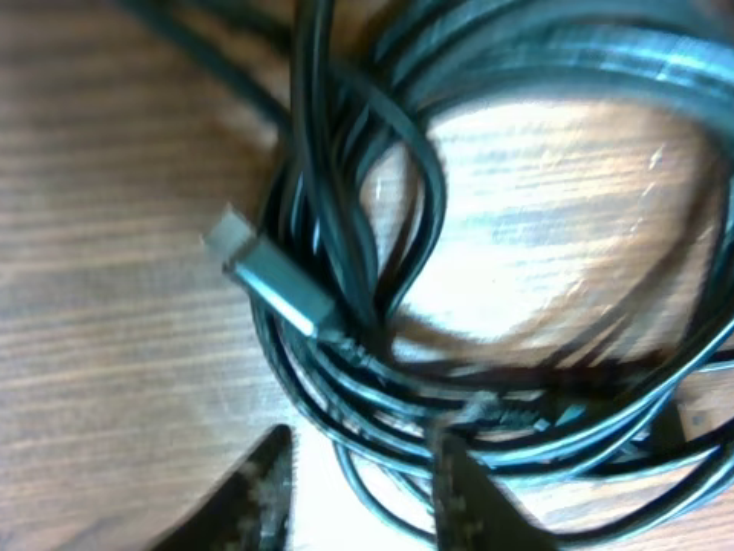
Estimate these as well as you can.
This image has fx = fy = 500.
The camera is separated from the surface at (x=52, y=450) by 139mm.
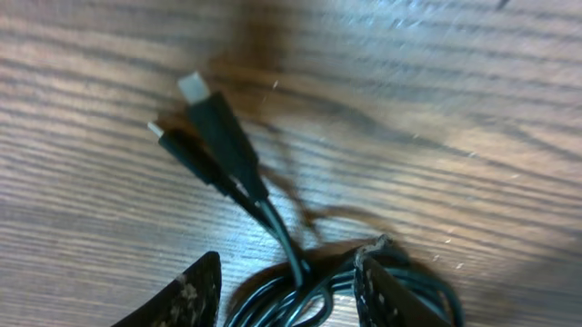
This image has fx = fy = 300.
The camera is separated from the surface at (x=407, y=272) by 131mm.
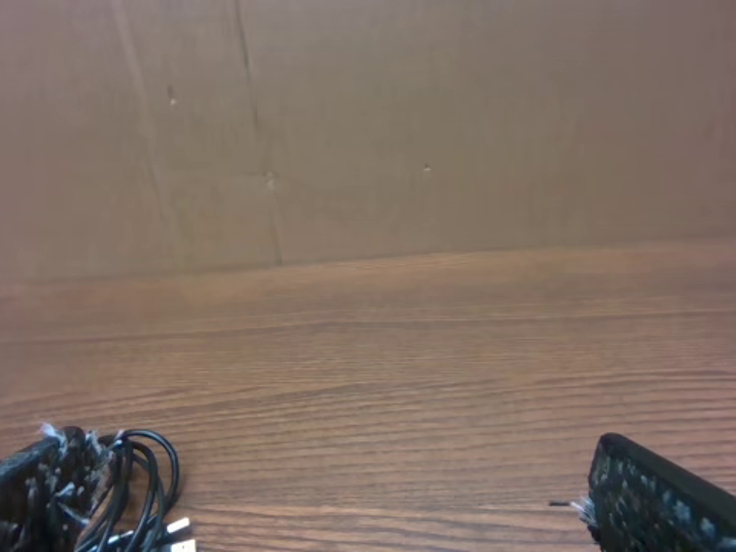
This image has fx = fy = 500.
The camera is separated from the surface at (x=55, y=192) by 634mm.
